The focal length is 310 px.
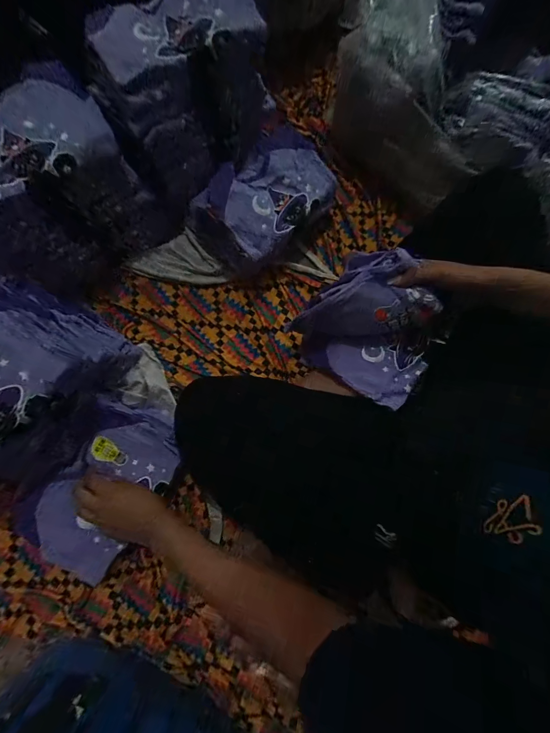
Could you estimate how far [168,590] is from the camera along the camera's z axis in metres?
0.488

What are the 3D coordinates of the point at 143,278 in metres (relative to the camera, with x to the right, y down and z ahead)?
(-0.248, -0.165, 0.576)

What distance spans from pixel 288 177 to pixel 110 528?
0.594 m

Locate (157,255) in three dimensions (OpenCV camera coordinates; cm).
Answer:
(-22.2, -20.9, 57.9)

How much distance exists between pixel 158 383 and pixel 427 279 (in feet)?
1.467

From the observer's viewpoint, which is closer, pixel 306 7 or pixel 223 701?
pixel 223 701

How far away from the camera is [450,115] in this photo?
48.5 cm

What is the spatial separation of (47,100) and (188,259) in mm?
263

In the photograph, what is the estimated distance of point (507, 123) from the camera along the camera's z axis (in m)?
0.475

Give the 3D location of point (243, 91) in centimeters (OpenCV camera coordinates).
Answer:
(-4.7, -41.9, 46.8)

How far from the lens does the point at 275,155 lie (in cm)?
50.8

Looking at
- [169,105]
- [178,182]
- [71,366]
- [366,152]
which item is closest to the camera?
[71,366]

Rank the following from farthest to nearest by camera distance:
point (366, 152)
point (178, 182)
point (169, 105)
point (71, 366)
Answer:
point (366, 152) > point (178, 182) > point (169, 105) > point (71, 366)

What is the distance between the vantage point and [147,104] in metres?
0.414

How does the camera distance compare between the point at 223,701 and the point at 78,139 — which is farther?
the point at 223,701

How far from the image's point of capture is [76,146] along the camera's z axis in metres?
0.400

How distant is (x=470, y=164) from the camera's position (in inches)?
19.94

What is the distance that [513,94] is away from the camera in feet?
1.536

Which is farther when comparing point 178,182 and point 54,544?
point 178,182

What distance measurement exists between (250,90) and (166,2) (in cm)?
13.8

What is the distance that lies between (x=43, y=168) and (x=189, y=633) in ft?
2.260

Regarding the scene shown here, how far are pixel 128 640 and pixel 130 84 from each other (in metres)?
0.783

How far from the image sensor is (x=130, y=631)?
47.4cm
